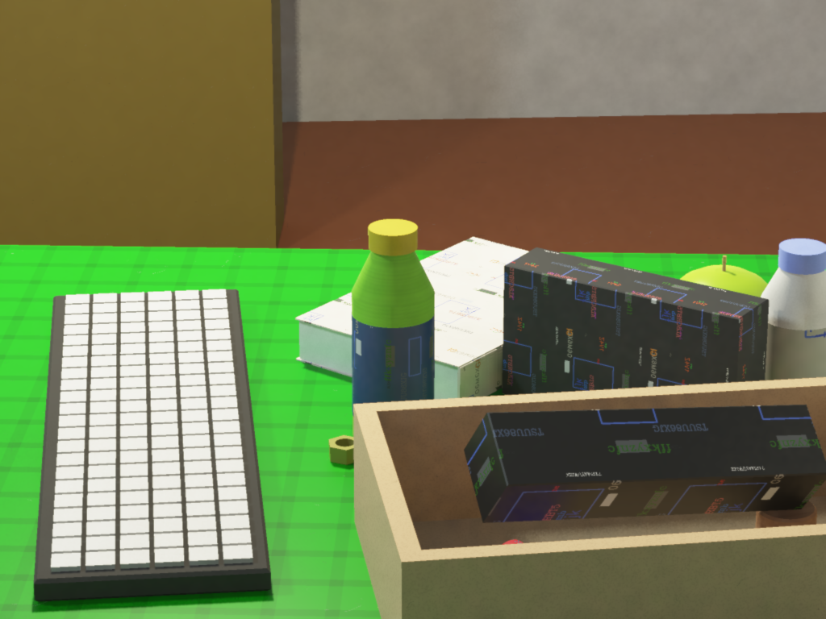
Relative to the camera, the nut at 342,450 sits at a depth of 159 cm.
Pixel 335,412 lies at roughly 167 cm from the camera.
The distance between the lens and the bottle at 797,312 is 161 cm.
Pixel 545,114 lies at roughly 434 cm from the camera.
Between pixel 529,318 and pixel 365,453, the more distant from the lens is pixel 529,318.
distance from the box at 644,462 to the bottle at 797,312 is roughly 26 cm
